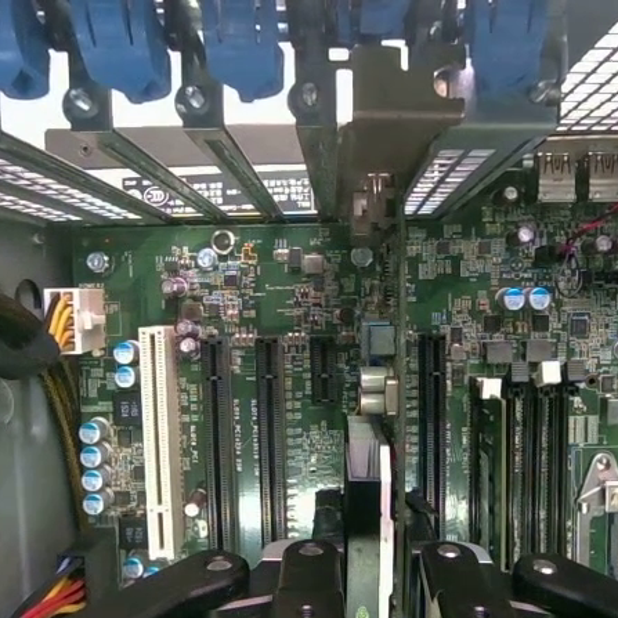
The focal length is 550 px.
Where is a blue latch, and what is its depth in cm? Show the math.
Position in the image: (235, 42)
Edges: (206, 52), (279, 46)
Apparent span = sqrt((279 - 206)^2 + (52 - 46)^2) = 73 px
Physical span ≈ 1.2 cm
Distance from the camera = focal length * physical span / apparent span = 550 * 1.2 / 73 = 9.0 cm
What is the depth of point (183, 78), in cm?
9.5
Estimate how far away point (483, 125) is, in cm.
9.8
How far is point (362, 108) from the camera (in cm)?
9.6
